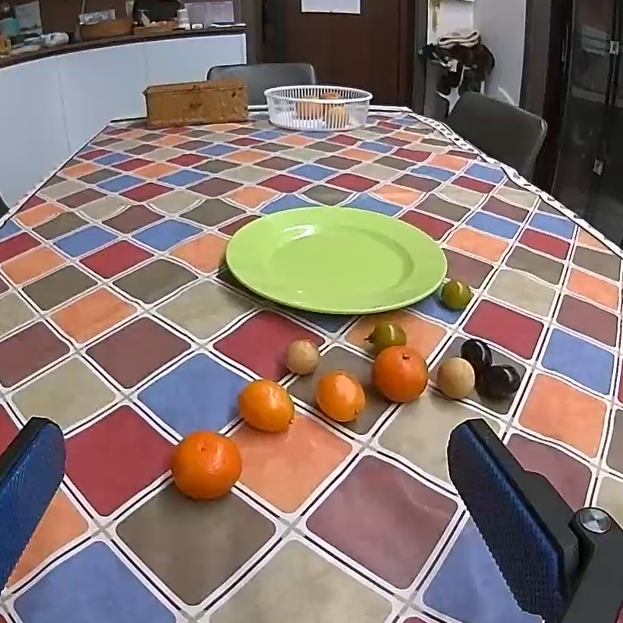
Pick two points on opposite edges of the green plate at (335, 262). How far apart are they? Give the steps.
Physical size: about 21.8 cm
Opposite edges: (226, 260), (445, 260)
Size in pixels = 445 - 226 = 219 px
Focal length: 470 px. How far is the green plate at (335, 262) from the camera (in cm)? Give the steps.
Depth = focal length * physical size / size in pixels = 470 * 21.8 / 219 = 46.8 cm
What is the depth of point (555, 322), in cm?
37.5
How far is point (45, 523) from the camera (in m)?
0.228
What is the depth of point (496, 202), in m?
0.630
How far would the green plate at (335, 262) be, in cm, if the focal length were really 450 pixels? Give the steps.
Depth = focal length * physical size / size in pixels = 450 * 21.8 / 219 = 44.8 cm
